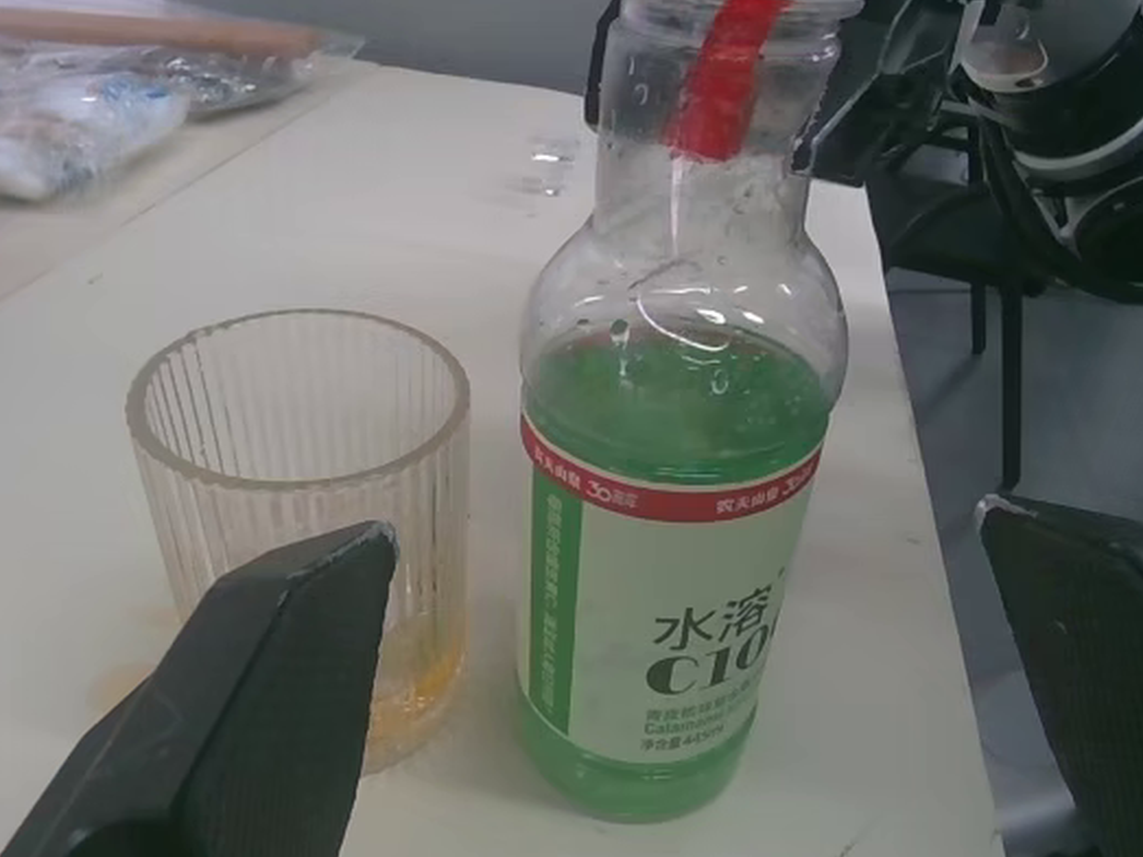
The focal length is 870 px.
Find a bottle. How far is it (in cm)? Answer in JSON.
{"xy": [685, 329], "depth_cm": 14.8}
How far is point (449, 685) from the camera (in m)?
0.224
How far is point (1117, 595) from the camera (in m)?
0.074
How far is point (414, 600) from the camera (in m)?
0.195
